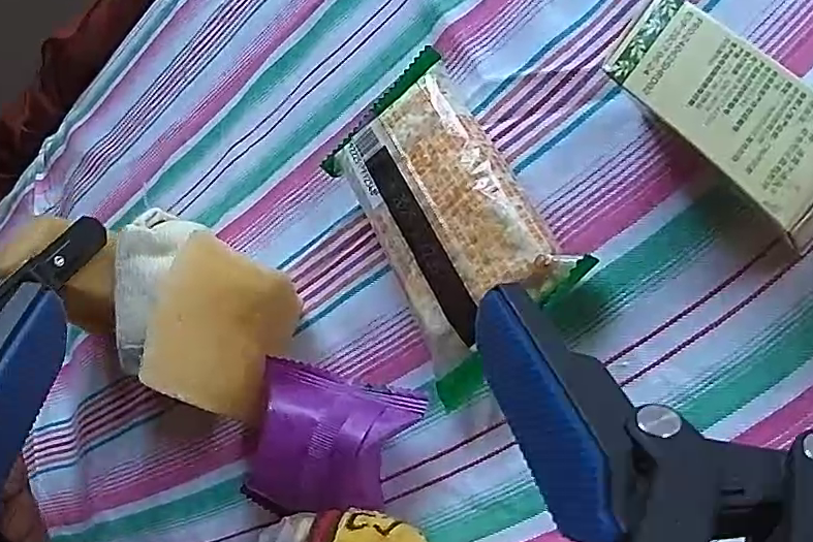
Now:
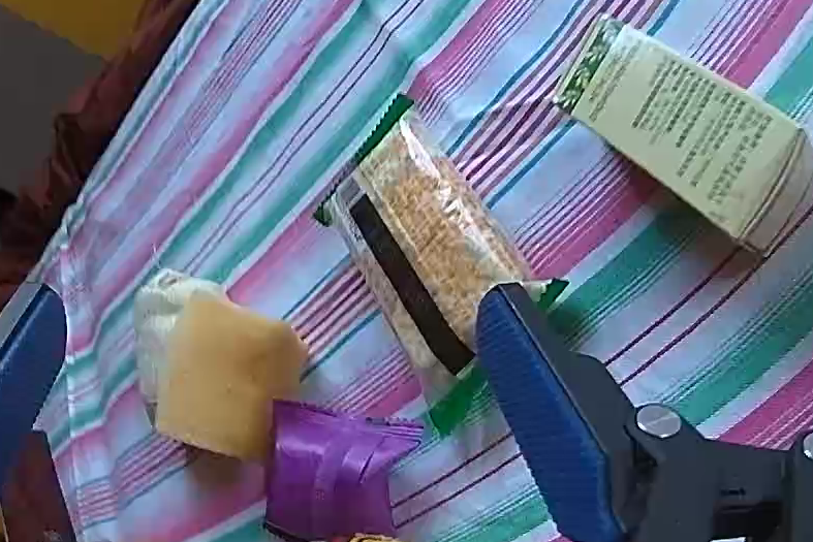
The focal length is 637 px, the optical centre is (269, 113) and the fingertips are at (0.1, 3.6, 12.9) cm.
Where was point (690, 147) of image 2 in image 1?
[748, 133]
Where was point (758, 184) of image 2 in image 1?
out of view
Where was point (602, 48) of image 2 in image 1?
[660, 21]
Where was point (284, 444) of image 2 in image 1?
[277, 406]
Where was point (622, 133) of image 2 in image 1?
[676, 110]
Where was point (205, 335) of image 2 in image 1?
[199, 283]
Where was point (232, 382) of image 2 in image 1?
[225, 335]
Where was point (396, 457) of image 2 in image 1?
[397, 429]
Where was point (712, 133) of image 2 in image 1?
[771, 121]
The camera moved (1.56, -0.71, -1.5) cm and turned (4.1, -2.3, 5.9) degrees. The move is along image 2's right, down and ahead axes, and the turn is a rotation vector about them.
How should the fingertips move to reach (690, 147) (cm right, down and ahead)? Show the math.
In image 1: (748, 133)
Lens distortion: too large to triangulate
Depth ≈ 12.8 cm
Right of the camera ≈ 10.1 cm
Down from the camera ≈ 0.8 cm
Offset = (right, down, depth) − fingertips = (10.1, 0.8, 12.8) − (0.1, 3.6, 12.9) = (10.0, -2.8, -0.1) cm
Between the fingers? no
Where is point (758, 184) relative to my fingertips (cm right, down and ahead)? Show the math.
In image 1: out of view, so can't triangulate
Depth ≈ 11.0 cm
Right of the camera ≈ 10.9 cm
Down from the camera ≈ 1.6 cm
Offset = (right, down, depth) − fingertips = (10.9, 1.6, 11.0) − (0.1, 3.6, 12.9) = (10.8, -2.0, -1.9) cm
Between the fingers? no
